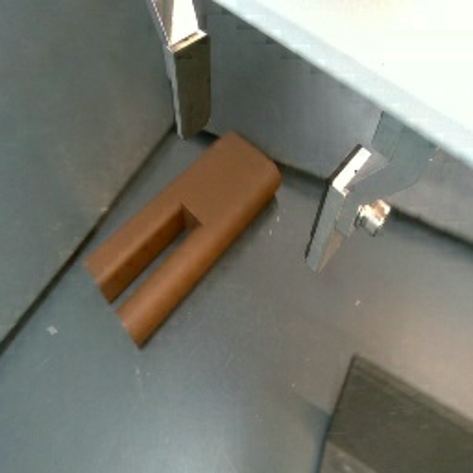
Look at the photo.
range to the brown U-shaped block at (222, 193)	9.0 inches
